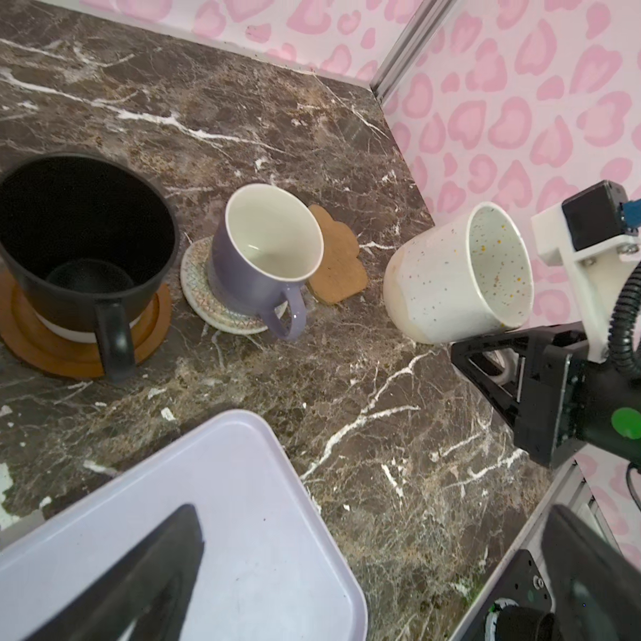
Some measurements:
Say how far the tool tip is from the black mug seen at x=81, y=244. I need it in m. Number only. 0.292
left or right of the gripper, the tan flower-shaped coaster seen at x=336, y=266? left
How far is it, along the gripper's heading, from the fingertips to the brown wooden disc seen at x=36, y=333 in m? Number only. 0.164
Does the TCP fall short of the cream woven coaster seen at x=202, y=294 after 0.5 m along its heading? Return a boolean. false
Give me the range from the camera to the tan flower-shaped coaster seen at x=336, y=266. I need it in m. Number only. 0.445
